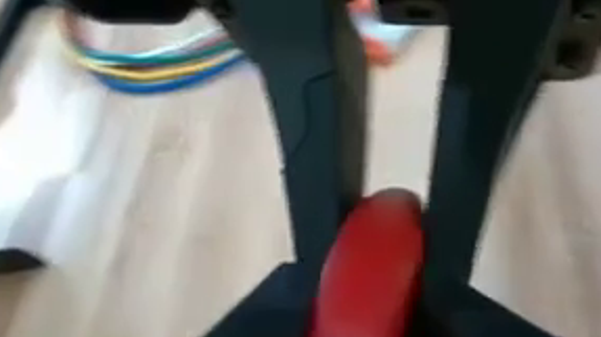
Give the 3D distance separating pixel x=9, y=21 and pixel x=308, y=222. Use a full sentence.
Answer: Taking depth into account, pixel x=9, y=21 and pixel x=308, y=222 are 54.4 centimetres apart.
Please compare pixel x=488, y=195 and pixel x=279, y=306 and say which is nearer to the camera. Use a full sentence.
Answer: Of pixel x=279, y=306 and pixel x=488, y=195, the one nearer the lens is pixel x=279, y=306.
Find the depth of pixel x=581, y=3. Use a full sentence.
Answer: In this image, the depth of pixel x=581, y=3 is roughly 12.3 centimetres.
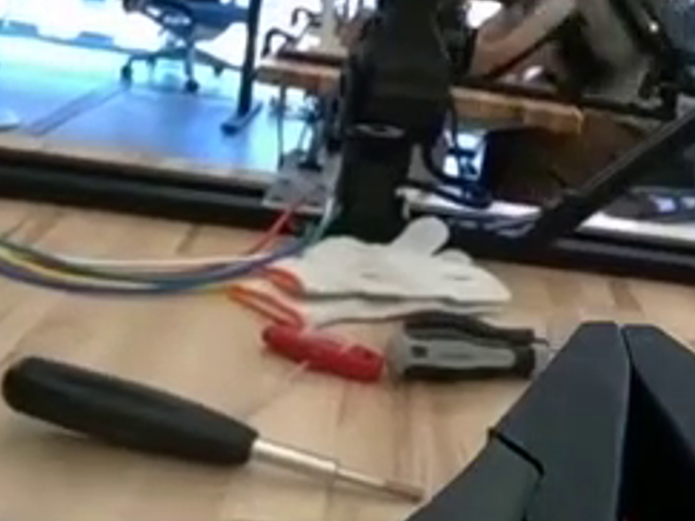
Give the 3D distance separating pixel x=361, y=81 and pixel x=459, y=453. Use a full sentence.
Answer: Taking depth into account, pixel x=361, y=81 and pixel x=459, y=453 are 33.9 centimetres apart.
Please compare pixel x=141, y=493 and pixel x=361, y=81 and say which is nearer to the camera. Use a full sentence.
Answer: Of pixel x=361, y=81 and pixel x=141, y=493, the one nearer the lens is pixel x=141, y=493.
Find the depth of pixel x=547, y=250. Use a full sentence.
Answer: In this image, the depth of pixel x=547, y=250 is roughly 77.4 centimetres.
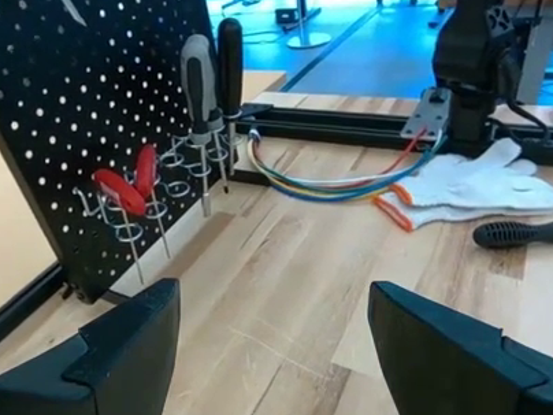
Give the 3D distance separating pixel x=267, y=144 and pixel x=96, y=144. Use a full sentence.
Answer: Taking depth into account, pixel x=267, y=144 and pixel x=96, y=144 are 36.6 centimetres apart.
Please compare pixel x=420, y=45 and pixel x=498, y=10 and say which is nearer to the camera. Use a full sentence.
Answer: Of pixel x=498, y=10 and pixel x=420, y=45, the one nearer the lens is pixel x=498, y=10.
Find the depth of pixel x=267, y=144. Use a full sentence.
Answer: In this image, the depth of pixel x=267, y=144 is roughly 73.5 centimetres.
